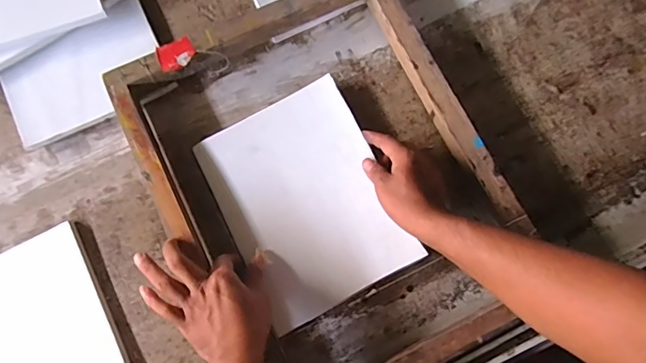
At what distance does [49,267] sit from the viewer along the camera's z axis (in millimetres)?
602

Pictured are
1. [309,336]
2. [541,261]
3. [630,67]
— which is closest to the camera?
[541,261]

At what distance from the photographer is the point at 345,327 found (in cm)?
60.0

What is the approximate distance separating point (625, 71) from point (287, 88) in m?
0.464

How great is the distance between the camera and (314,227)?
0.620m

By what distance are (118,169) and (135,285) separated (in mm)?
156

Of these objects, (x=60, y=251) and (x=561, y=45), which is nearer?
(x=60, y=251)

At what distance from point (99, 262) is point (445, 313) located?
44.1 cm

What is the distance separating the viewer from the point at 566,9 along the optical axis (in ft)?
2.248

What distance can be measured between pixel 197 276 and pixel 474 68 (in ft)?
1.485

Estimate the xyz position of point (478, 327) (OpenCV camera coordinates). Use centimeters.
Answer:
(17.6, 16.6, 54.9)

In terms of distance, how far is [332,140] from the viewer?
2.054 feet

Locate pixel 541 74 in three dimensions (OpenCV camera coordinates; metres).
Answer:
(0.300, -0.147, 0.664)

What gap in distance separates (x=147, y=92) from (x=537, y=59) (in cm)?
54.2

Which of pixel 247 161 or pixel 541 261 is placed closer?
pixel 541 261

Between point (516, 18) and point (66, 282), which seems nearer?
point (66, 282)

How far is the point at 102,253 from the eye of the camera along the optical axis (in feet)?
2.030

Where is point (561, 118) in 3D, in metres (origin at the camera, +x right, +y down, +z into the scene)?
(0.321, -0.085, 0.651)

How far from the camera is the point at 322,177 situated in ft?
2.046

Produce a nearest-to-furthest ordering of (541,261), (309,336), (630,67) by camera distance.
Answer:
(541,261) < (309,336) < (630,67)

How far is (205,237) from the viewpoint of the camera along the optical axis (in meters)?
0.628

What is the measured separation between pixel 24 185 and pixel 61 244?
0.102 m

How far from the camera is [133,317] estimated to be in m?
0.604
